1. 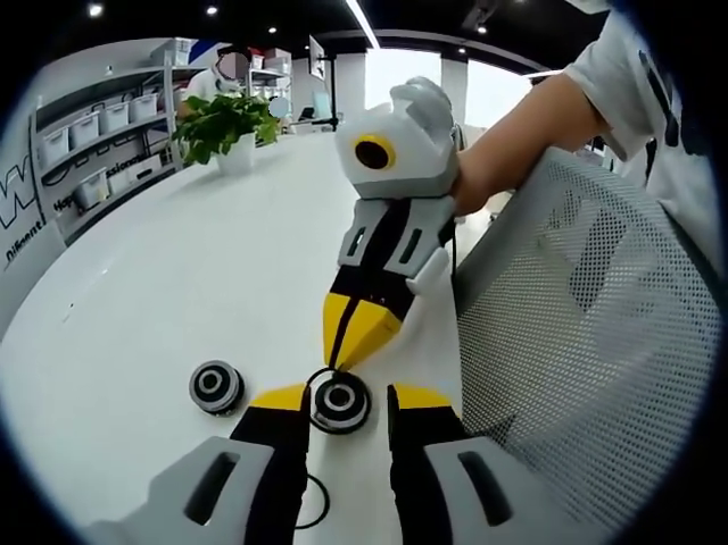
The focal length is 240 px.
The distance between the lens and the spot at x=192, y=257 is 11.5 inches.
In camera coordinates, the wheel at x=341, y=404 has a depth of 5.3 inches.
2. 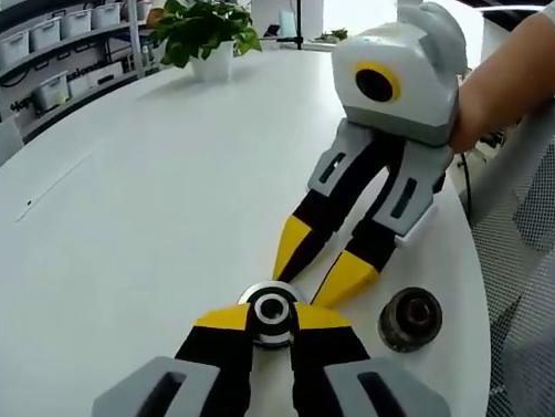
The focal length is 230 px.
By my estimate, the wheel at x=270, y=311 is 5.2 inches from the camera.
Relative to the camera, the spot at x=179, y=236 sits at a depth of 7.5 inches.
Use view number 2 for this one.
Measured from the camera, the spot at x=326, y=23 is 152.5 inches away.
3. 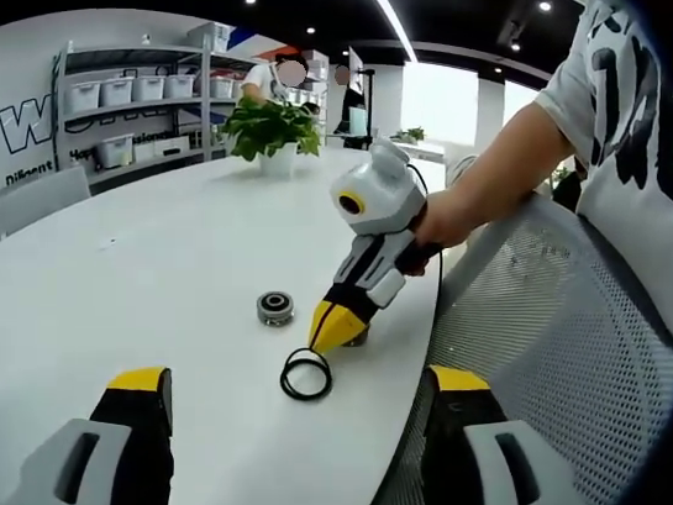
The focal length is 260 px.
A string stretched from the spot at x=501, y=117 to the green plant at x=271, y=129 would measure 216.0 inches.
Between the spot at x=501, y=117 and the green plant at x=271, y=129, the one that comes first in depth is the green plant at x=271, y=129.
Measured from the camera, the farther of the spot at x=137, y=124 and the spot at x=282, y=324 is the spot at x=137, y=124.
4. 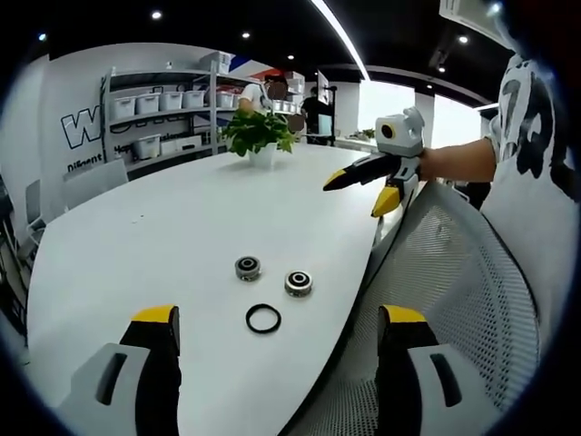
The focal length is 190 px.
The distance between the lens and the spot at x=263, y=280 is 11.7 inches.
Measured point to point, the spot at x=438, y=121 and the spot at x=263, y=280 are 235.0 inches apart.
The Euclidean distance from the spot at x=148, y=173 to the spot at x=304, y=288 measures 110.8 inches.
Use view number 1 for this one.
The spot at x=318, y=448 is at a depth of 4.9 inches.
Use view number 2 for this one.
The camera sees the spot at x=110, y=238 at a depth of 7.2 inches.
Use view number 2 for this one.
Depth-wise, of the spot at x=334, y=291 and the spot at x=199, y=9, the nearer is the spot at x=334, y=291.
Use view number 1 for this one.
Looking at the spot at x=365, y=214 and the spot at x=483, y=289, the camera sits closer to the spot at x=365, y=214.
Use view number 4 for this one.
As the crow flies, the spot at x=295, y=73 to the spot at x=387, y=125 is 201.8 inches.
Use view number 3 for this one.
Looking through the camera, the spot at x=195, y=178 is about 34.8 inches away.
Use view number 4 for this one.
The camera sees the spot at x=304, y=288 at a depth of 10.3 inches.
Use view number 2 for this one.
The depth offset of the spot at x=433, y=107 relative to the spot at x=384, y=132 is -2.0 inches.
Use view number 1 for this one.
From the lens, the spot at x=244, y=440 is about 2.3 inches away.
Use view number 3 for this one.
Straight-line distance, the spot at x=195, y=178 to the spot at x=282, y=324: 33.8 inches.
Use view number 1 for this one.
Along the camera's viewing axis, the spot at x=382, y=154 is 5.3 inches out.
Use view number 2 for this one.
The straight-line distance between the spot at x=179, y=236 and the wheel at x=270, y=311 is 4.2 inches.
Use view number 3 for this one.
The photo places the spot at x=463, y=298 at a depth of 13.2 inches.
